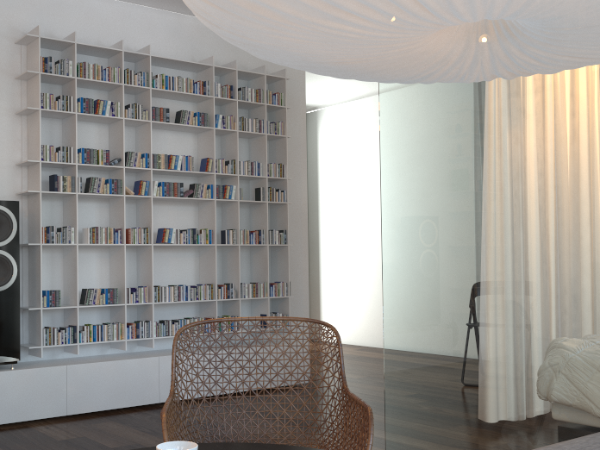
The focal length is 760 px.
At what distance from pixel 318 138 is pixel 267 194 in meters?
3.48

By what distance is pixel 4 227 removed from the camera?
4421 mm

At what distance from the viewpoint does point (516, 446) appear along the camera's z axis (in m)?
3.10

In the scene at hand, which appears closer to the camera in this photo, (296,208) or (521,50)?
(521,50)

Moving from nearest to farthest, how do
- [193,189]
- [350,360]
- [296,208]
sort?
1. [193,189]
2. [296,208]
3. [350,360]

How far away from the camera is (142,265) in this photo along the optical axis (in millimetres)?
5232

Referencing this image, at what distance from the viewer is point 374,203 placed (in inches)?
331

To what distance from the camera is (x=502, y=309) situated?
3172mm

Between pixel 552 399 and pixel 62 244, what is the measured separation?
307cm

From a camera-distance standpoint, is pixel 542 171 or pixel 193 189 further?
pixel 193 189

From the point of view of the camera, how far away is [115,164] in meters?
5.12

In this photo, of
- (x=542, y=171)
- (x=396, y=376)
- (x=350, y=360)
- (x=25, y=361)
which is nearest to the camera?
(x=542, y=171)

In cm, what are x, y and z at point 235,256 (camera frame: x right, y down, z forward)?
(-48, 23, 562)

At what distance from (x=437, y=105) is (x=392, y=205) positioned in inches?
20.2

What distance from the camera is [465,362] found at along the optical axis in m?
3.31

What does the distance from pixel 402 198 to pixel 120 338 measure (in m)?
2.32

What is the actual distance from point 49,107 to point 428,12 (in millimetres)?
3658

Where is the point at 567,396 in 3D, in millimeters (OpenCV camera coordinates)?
(1013, 653, 2938)

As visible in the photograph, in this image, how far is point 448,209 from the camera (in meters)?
3.40

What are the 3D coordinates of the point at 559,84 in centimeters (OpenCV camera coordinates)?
(99, -54, 300)

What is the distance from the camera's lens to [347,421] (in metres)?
2.85

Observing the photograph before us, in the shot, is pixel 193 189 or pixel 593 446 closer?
pixel 593 446

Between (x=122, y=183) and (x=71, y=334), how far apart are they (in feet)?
3.45
